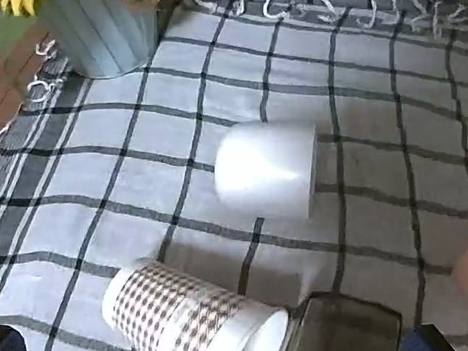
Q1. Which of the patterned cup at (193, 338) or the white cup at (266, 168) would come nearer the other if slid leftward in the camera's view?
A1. The white cup.

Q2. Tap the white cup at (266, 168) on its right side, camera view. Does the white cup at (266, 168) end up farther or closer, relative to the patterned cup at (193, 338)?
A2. Closer.

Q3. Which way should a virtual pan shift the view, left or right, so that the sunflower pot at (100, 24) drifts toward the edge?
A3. Right.

